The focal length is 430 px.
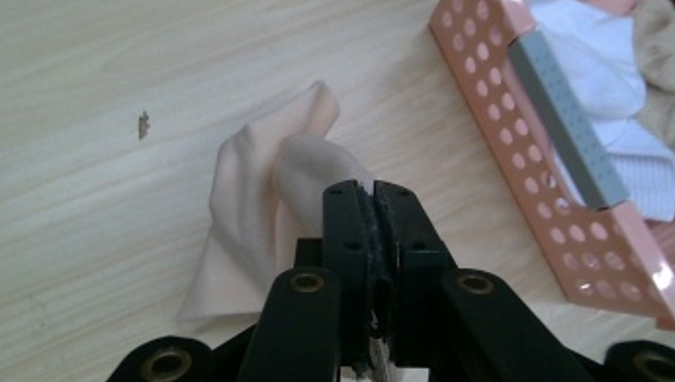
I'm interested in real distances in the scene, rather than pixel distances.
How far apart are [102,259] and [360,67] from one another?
17.9 centimetres

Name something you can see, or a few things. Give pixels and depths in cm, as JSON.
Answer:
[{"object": "basket wall", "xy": [539, 175], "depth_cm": 22.3}, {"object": "sock", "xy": [251, 204], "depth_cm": 18.7}]

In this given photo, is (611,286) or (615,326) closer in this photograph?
(611,286)

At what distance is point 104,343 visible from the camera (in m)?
0.209

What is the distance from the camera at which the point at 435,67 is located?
10.42 inches

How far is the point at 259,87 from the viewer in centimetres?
24.6

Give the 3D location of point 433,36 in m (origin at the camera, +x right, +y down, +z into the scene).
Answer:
(0.060, -0.097, 0.269)

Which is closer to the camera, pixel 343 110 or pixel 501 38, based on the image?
pixel 501 38

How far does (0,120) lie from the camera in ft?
0.728

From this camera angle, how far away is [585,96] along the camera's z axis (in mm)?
242

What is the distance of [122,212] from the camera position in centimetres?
22.2

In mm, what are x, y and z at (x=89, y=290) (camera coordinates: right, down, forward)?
(-127, 51, 212)

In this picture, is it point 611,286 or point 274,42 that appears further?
point 274,42

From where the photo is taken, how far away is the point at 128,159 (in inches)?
8.95

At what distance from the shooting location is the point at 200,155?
0.234 m

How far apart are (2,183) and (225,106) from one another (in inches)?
4.80

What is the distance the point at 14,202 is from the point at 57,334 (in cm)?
7.1

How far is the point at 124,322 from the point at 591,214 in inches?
9.19
